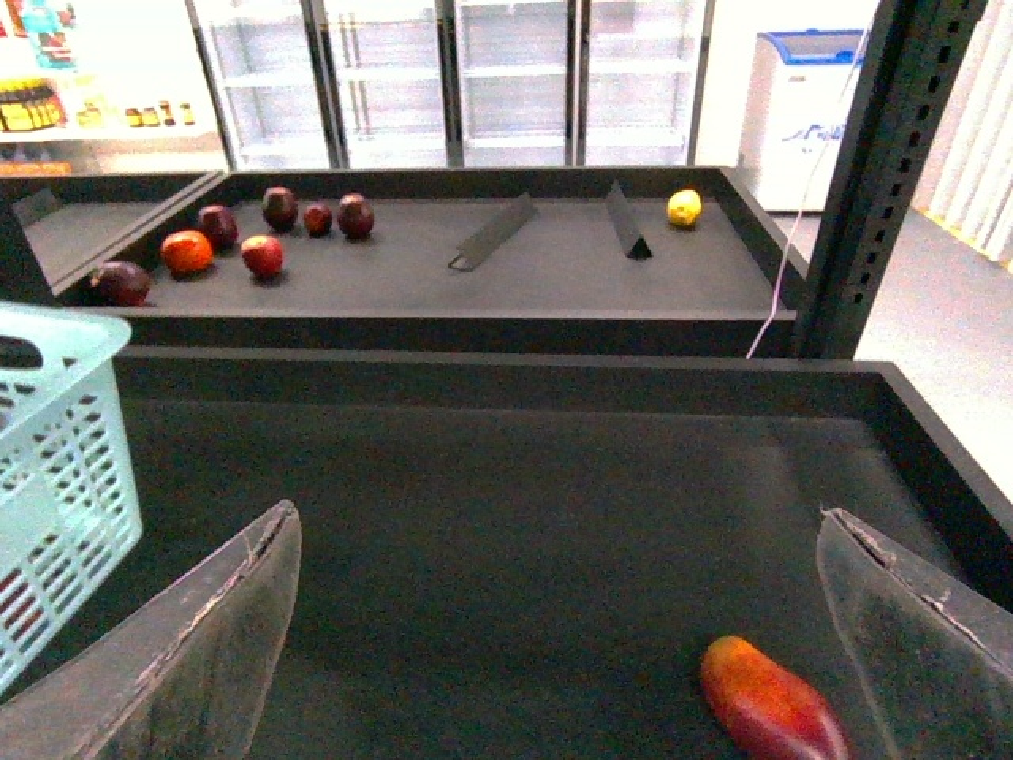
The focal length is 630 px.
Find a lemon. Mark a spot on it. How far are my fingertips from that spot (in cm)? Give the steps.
Where the fingertips would meet: at (556, 529), depth: about 10.0 cm
Lemon: at (682, 206), depth: about 130.2 cm
Forward = object depth - fingertip depth = 130.2 - 10.0 = 120.2 cm
Right of the fingertips: about 35.6 cm
Down from the fingertips: about -39.8 cm
Distance = sqrt(forward^2 + right^2 + down^2) = sqrt(120.2^2 + 35.6^2 + (-39.8)^2) = 131.5 cm
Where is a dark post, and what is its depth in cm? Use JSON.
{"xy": [888, 173], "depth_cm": 64.9}
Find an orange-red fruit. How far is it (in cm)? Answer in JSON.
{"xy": [774, 706], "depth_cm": 42.9}
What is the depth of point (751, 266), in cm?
113.4
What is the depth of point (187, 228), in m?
1.297
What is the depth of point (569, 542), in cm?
62.6
